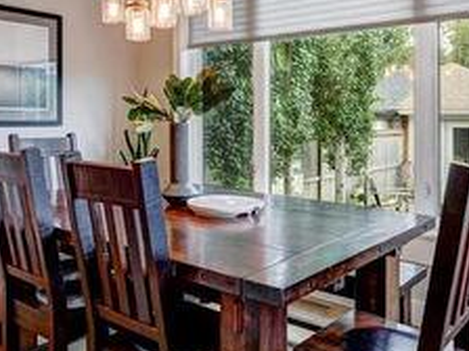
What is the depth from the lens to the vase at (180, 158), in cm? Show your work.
Edges: (171, 122), (183, 206)
True size across the line of sight ≈ 38.5 cm
Apparent size = √((183 - 171)² + (206 - 122)²) = 85 px
Focal length ≈ 530 px
Distance = focal length · true size / apparent size = 530 · 38.5 / 85 = 240.1 cm
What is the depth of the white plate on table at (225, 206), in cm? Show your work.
Edges: (186, 206), (264, 206)
True size across the line of sight ≈ 31.0 cm
Apparent size = 264 - 186 = 78 px
Distance = focal length · true size / apparent size = 530 · 31.0 / 78 = 210.6 cm
